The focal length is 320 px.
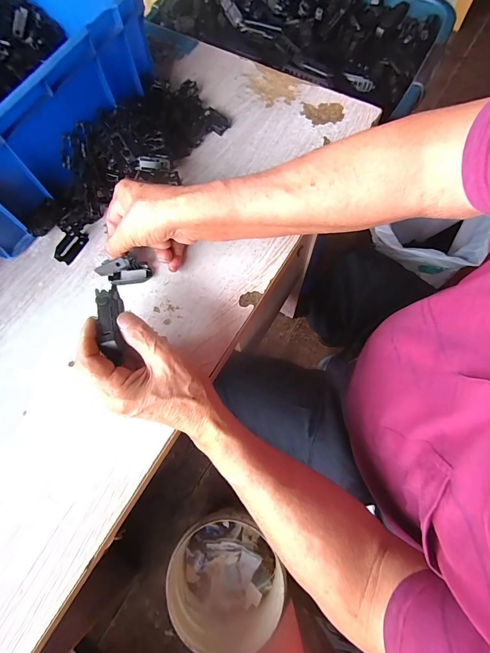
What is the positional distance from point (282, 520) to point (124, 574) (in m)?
0.84

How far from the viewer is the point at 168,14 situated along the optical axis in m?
0.63

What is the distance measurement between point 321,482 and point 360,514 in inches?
1.82

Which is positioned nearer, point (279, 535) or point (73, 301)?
point (279, 535)

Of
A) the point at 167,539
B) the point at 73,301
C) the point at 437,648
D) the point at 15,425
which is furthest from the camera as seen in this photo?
the point at 167,539

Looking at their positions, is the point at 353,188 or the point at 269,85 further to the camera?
the point at 269,85

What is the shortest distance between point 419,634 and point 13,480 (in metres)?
0.36

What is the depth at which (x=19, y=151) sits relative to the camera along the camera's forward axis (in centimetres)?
35.8

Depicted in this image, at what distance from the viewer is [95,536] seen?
295mm

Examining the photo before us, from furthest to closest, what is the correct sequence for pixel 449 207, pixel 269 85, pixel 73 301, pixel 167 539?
1. pixel 167 539
2. pixel 269 85
3. pixel 73 301
4. pixel 449 207

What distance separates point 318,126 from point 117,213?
30.4 cm

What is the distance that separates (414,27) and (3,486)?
93.4cm

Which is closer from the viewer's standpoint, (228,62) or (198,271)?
(198,271)

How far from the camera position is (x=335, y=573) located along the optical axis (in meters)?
0.28

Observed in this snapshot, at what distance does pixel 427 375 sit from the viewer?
28.7cm

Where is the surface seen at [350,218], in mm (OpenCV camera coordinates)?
(94, -97, 288)

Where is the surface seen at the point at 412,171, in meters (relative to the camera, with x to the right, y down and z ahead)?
(0.131, -0.122, 0.253)

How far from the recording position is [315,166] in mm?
276

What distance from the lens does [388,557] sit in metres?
0.29

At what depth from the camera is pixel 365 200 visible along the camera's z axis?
10.74 inches

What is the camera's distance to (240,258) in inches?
15.33

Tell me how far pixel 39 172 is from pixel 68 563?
1.360 ft

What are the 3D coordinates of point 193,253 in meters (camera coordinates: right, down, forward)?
(-0.063, -0.089, 0.394)
